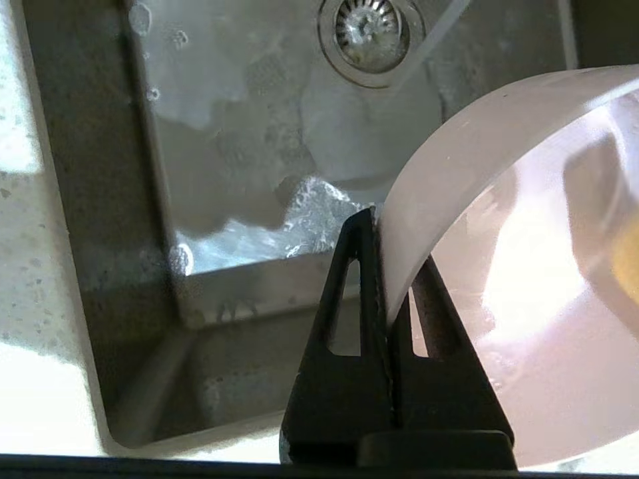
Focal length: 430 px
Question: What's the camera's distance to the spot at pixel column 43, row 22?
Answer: around 22.4 cm

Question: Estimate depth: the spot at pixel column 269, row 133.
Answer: around 43.3 cm

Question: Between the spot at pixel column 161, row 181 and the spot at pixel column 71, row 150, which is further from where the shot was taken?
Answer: the spot at pixel column 161, row 181

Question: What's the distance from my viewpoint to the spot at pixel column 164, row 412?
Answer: around 24.5 cm

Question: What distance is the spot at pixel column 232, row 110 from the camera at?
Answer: around 42.7 cm

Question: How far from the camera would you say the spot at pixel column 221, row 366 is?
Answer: around 31.6 cm

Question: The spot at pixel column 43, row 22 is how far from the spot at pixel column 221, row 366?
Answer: around 23.4 cm

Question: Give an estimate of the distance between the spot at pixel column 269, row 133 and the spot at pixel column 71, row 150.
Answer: around 22.5 cm

